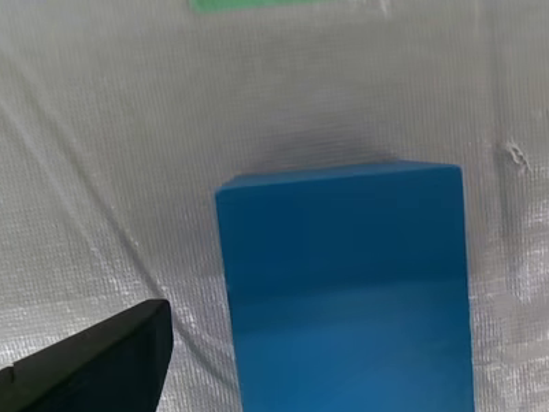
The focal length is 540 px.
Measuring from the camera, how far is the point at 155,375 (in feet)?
0.321

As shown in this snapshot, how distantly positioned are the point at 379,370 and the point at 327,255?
2.2 cm

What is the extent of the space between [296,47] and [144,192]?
0.046 metres

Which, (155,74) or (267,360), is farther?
(155,74)

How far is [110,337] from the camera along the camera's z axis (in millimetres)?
86

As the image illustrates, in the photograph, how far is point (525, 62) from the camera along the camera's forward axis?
0.388ft

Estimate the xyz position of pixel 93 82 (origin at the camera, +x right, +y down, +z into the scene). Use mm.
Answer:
(-38, -26, 118)

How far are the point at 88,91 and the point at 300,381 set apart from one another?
2.97 inches

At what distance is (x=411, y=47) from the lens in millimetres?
118

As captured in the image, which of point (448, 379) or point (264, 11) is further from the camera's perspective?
point (264, 11)

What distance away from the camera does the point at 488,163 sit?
12.1 centimetres

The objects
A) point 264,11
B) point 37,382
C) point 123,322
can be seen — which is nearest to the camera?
point 37,382

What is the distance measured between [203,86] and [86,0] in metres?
0.029

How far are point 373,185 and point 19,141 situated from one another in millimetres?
79

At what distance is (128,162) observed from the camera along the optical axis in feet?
0.394

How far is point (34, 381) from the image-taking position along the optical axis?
7.0cm

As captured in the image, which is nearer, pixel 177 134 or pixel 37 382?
pixel 37 382

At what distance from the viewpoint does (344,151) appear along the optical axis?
0.392 ft

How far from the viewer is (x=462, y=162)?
0.121 metres

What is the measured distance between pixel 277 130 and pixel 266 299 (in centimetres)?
4.5

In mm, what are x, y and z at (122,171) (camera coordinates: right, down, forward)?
(-33, -7, 120)

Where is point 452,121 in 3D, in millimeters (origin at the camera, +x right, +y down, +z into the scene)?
(40, -19, 120)

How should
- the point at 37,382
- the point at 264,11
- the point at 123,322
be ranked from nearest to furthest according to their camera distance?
the point at 37,382 → the point at 123,322 → the point at 264,11
